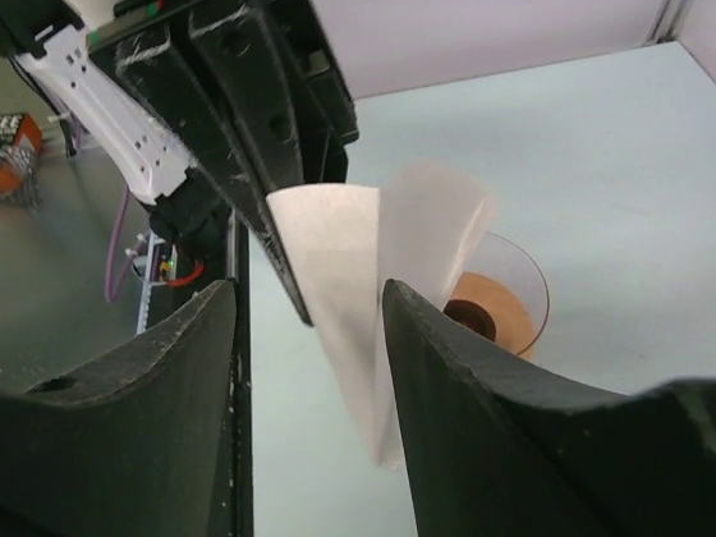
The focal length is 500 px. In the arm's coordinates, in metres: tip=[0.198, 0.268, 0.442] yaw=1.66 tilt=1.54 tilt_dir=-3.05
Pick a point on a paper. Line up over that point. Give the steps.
Paper: at (350, 237)
Where the gripper would land: (376, 512)
Offset right in the image ≈ 0.012 m, after correcting for the viewing angle (in raw pixels, the point is left of the landing spot)
Offset up in the image ≈ 0.026 m
Image right, in the arm's axes = (cos(yaw), sin(yaw)) = (cos(1.66), sin(1.66)) = (-0.089, 0.996)
Image up, in the arm's axes = (-sin(yaw), cos(yaw)) = (-0.996, -0.089)
Move = offset right × image right + offset up × image up = 0.012 × (-0.089, 0.996) + 0.026 × (-0.996, -0.089) = (-0.027, 0.010) m
Goal = tip + move = (0.198, 0.268) + (-0.027, 0.010) = (0.171, 0.278) m
Length of the move = √((-0.027)² + 0.010²) = 0.029 m
Lined up before the move (within 0.02 m)? 0.029 ≥ 0.02, so no
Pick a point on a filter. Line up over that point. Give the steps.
Filter: at (501, 299)
Where the gripper would land: (376, 512)
Offset right in the image ≈ 0.127 m
Offset up in the image ≈ 0.140 m
Image right, in the arm's axes = (cos(yaw), sin(yaw)) = (cos(1.66), sin(1.66)) = (-0.089, 0.996)
Image up, in the arm's axes = (-sin(yaw), cos(yaw)) = (-0.996, -0.089)
Move = offset right × image right + offset up × image up = 0.127 × (-0.089, 0.996) + 0.140 × (-0.996, -0.089) = (-0.151, 0.114) m
Goal = tip + move = (0.198, 0.268) + (-0.151, 0.114) = (0.047, 0.382) m
Length of the move = √((-0.151)² + 0.114²) = 0.189 m
Lined up before the move (within 0.02 m)? 0.189 ≥ 0.02, so no
